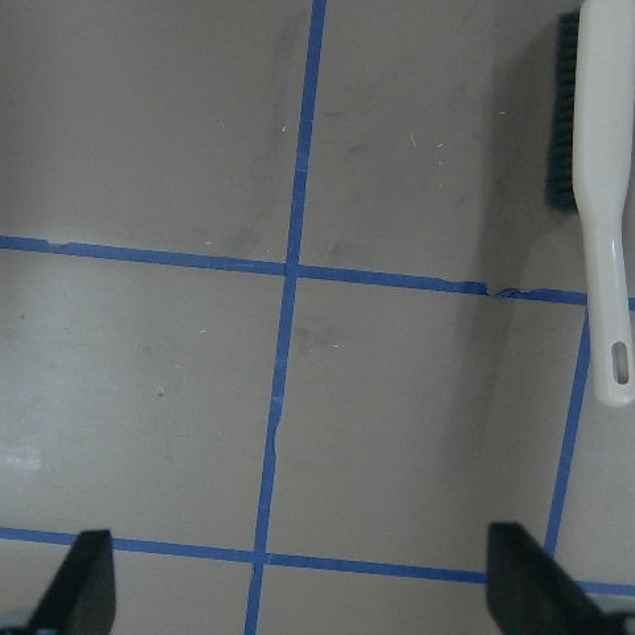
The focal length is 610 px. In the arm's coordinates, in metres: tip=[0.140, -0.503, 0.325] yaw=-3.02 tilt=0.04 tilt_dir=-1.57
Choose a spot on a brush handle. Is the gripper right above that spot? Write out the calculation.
Brush handle: pixel (613, 369)
Spot straight below the gripper: (267, 366)
Error right in the picture ≈ 0.223 m
Error up in the picture ≈ 0.006 m
Picture right, in the arm's axes = (cos(yaw), sin(yaw)) = (cos(-3.02), sin(-3.02)) = (-0.993, -0.121)
Picture up, in the arm's axes = (-sin(yaw), cos(yaw)) = (0.121, -0.993)
Move = error right × picture right + error up × picture up = 0.223 × (-0.993, -0.121) + 0.006 × (0.121, -0.993) = (-0.221, -0.033) m
Goal = tip + move = (0.140, -0.503) + (-0.221, -0.033) = (-0.081, -0.536) m
Length of the move = √((-0.221)² + (-0.033)²) = 0.223 m
Lined up (within 0.02 m)? 0.223 ≥ 0.02, so no
